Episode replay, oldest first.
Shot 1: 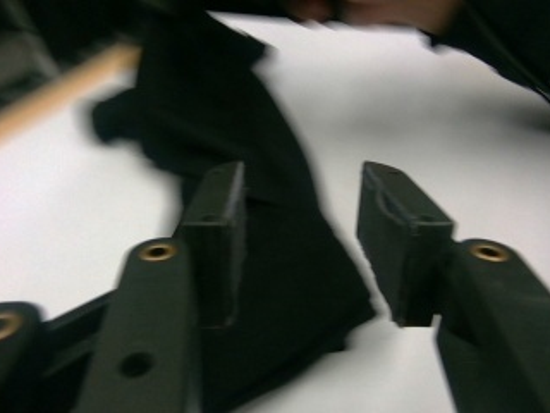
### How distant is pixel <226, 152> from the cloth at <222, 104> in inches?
2.6 inches

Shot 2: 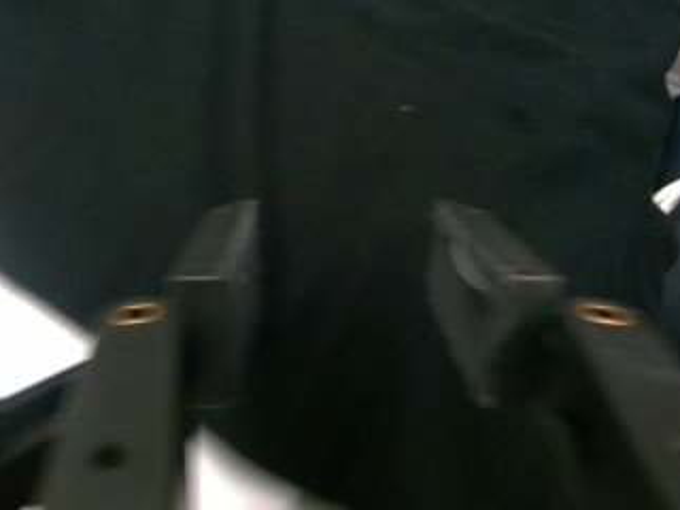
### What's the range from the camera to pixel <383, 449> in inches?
4.8 inches

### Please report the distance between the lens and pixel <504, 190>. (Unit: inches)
6.8 inches

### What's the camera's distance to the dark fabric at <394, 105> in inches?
7.2 inches

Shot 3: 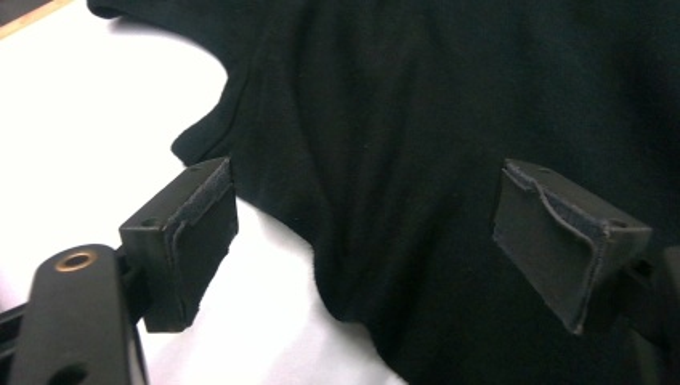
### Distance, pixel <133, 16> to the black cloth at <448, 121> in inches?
10.0 inches

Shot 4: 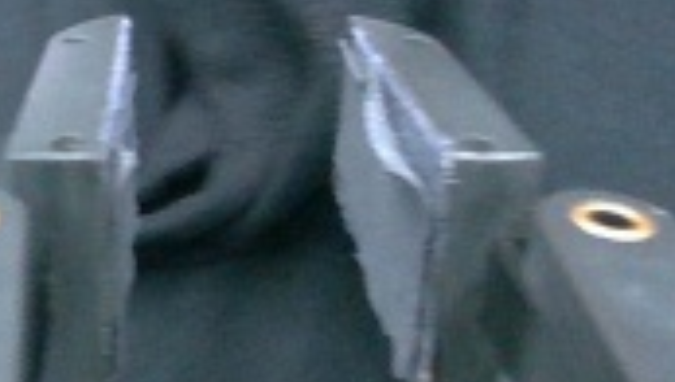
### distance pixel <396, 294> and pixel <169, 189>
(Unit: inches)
2.9 inches

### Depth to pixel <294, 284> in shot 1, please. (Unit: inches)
8.7 inches

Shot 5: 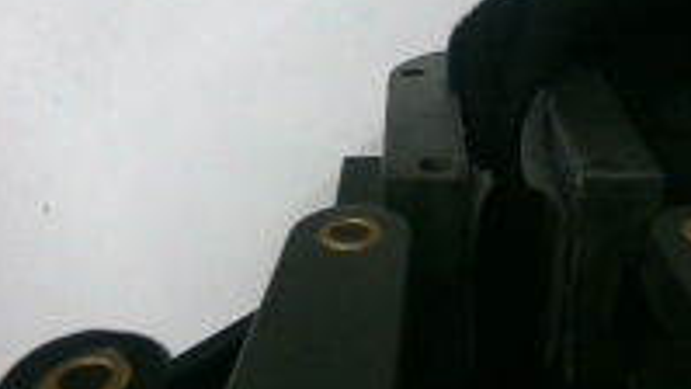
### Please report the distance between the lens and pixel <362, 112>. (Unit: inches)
5.6 inches

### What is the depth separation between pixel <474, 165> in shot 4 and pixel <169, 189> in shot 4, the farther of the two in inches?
2.9 inches

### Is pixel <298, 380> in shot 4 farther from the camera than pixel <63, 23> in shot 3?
no

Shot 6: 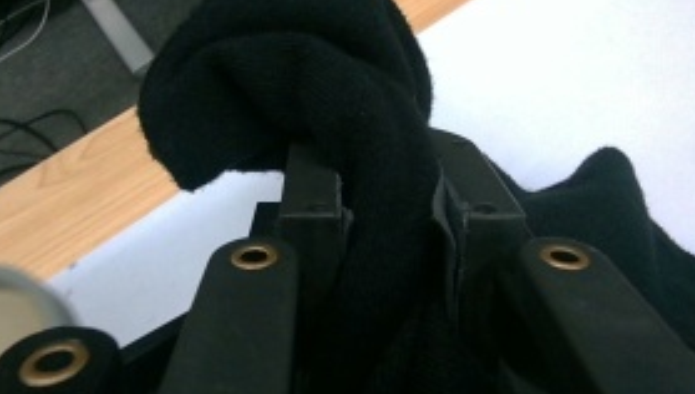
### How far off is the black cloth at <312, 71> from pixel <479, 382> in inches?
2.4 inches

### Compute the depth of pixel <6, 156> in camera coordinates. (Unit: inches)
48.9 inches

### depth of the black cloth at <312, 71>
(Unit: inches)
4.0 inches

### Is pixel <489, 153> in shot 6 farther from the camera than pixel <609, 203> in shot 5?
yes

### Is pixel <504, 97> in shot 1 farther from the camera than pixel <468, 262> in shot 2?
yes

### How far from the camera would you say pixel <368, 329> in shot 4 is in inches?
5.7 inches

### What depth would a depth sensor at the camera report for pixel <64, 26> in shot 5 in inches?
7.0 inches

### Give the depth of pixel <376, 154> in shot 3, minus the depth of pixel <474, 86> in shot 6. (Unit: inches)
-5.9 inches

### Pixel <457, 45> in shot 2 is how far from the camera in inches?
7.9 inches

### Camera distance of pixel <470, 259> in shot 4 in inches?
3.3 inches

